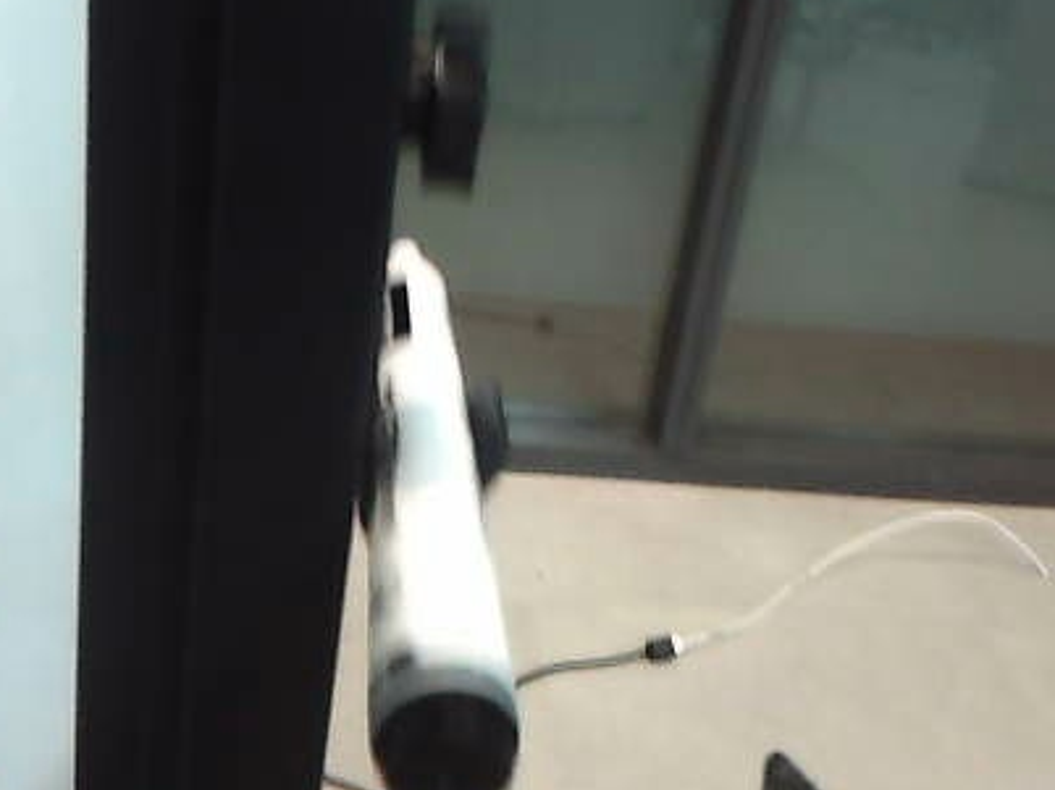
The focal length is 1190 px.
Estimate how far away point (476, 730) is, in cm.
11.7
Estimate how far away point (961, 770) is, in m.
1.382
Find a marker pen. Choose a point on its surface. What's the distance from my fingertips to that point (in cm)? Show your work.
Where the fingertips would meet: pixel (373, 773), depth ≈ 9.6 cm
Marker pen: pixel (431, 576), depth ≈ 13.2 cm
Forward = object depth - fingertip depth = 13.2 - 9.6 = 3.6 cm
Right of the fingertips ≈ 0.3 cm
Down from the fingertips ≈ -0.8 cm
Distance = sqrt(forward^2 + right^2 + down^2) = sqrt(3.6^2 + 0.3^2 + (-0.8)^2) = 3.7 cm
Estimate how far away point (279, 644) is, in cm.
16.2
